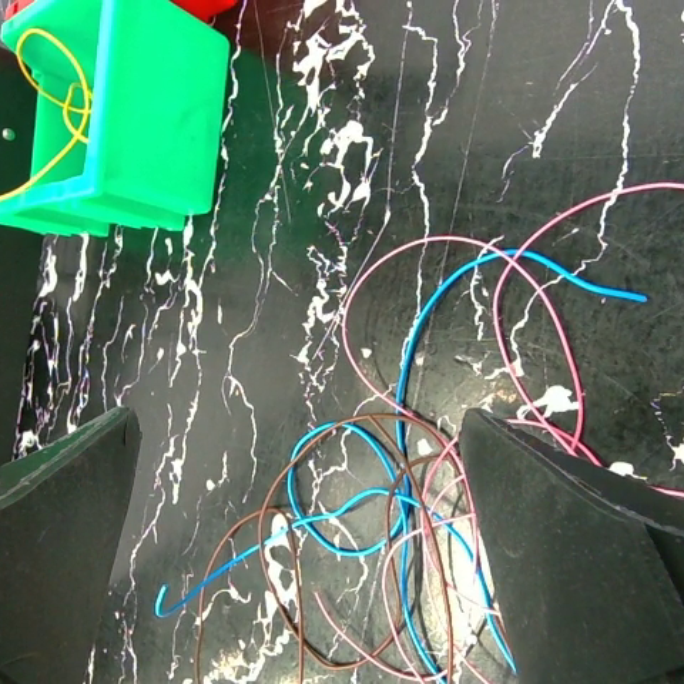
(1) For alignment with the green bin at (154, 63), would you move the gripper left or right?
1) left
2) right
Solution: 1
